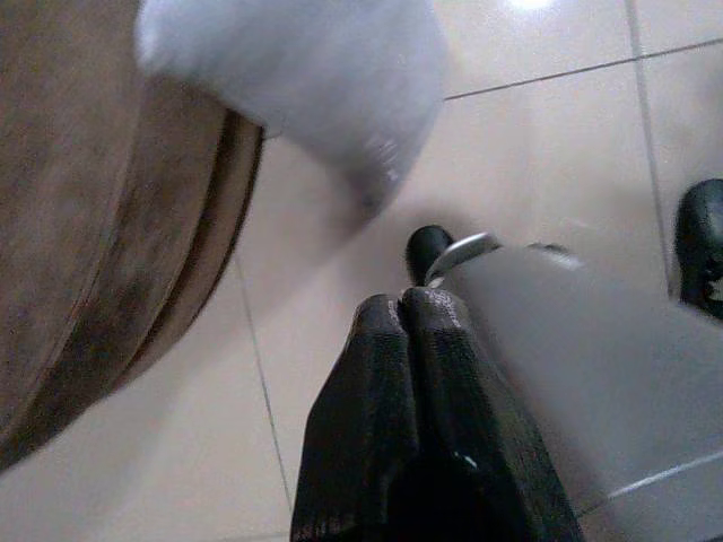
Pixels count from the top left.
How far away from the viewer does point [53, 323] sit?
A) 2.12 meters B) 0.61 meters C) 0.33 meters D) 1.14 meters
C
please estimate depth for point [89, 252]
A) 0.09 meters B) 0.32 meters C) 0.17 meters
B
How far does the camera sit from point [137, 176]?
A) 0.19 meters B) 0.33 meters
B
How far from the camera would you say point [438, 129] is?
A) 0.32 meters B) 0.17 meters C) 0.60 meters D) 0.09 meters
C
State how much farther from the camera point [192, 37] is than point [430, 334].
A) 0.19 meters B) 0.33 meters
A
Checking: how far is point [53, 323] from point [430, 334]?
A) 0.34 meters B) 0.09 meters C) 0.18 meters
A
